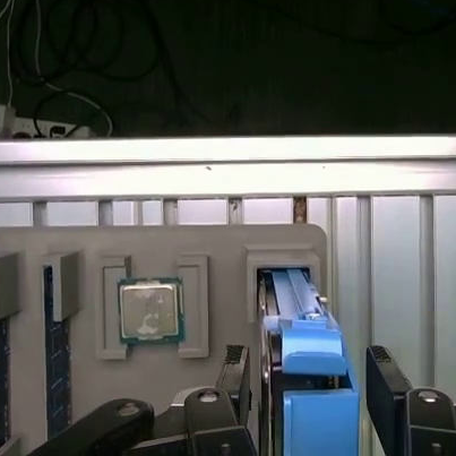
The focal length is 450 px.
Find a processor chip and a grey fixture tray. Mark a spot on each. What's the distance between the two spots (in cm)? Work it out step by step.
Processor chip: at (151, 310), depth ≈ 25.5 cm
Grey fixture tray: at (224, 252), depth ≈ 26.9 cm
Difference in the image plane ≈ 5.1 cm
Depth difference = 26.9 - 25.5 = 1.4 cm
Straight-line distance = sqrt(difference in the image plane^2 + depth difference^2) = sqrt(5.1^2 + 1.4^2) = 5.3 cm
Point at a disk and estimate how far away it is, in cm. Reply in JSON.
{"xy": [315, 412], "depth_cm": 11.9}
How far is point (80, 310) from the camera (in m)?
0.264
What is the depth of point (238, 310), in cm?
26.8
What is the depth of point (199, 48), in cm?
110.1
